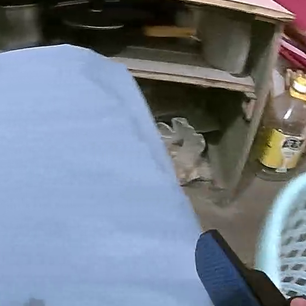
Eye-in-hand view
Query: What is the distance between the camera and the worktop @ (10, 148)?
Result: That's 0.271 meters.
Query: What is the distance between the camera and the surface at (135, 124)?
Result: That's 0.333 meters.
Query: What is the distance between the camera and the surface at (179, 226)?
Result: That's 0.234 meters.
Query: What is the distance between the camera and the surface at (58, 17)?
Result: That's 0.743 meters.
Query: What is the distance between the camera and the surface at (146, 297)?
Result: That's 0.189 meters.
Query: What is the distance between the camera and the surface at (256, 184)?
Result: That's 1.088 meters.
